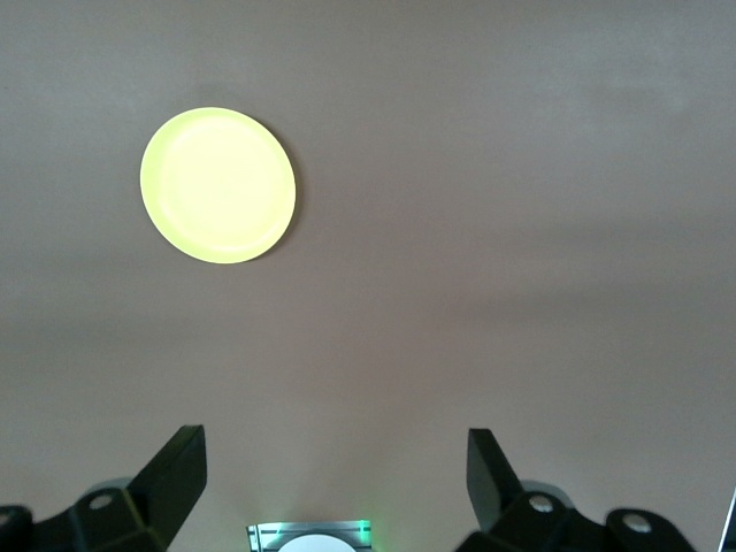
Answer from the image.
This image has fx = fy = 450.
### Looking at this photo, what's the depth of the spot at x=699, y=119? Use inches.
20.8 in.

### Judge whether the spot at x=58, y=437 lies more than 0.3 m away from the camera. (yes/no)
Yes.

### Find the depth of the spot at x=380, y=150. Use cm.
53.7 cm.

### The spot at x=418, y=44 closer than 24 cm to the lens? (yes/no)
No.

